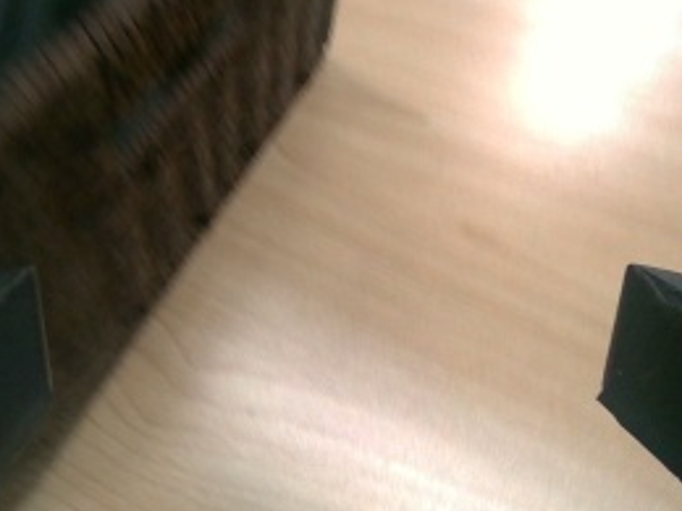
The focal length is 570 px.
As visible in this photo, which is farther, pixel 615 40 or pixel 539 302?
pixel 615 40

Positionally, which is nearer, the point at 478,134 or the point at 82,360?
the point at 82,360

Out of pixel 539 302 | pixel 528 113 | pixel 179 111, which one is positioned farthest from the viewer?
pixel 528 113

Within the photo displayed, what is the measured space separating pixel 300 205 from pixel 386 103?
0.252 feet

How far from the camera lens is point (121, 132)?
5.82 inches

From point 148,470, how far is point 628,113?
275mm

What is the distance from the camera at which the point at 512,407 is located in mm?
214

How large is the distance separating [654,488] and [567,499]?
3.1 cm

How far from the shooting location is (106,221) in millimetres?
159

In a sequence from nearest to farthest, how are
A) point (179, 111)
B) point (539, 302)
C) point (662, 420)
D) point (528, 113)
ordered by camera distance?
point (662, 420) → point (179, 111) → point (539, 302) → point (528, 113)

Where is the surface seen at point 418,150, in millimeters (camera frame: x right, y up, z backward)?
(35, 49, -271)

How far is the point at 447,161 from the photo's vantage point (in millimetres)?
270

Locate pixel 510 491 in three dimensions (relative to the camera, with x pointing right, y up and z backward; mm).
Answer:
(56, -79, -199)

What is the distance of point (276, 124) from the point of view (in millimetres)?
267

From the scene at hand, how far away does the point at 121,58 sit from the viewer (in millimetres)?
135

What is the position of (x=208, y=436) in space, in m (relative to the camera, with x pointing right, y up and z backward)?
(-0.046, -0.062, -0.193)

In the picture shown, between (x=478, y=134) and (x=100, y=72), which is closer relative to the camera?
(x=100, y=72)

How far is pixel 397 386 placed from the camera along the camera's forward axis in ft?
0.695

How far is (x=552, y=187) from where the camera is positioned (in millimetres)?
269

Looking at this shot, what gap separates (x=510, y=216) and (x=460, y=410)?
9.2 cm

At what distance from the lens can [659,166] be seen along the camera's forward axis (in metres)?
0.283

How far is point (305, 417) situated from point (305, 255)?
6.6cm

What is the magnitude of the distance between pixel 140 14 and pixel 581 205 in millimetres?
206
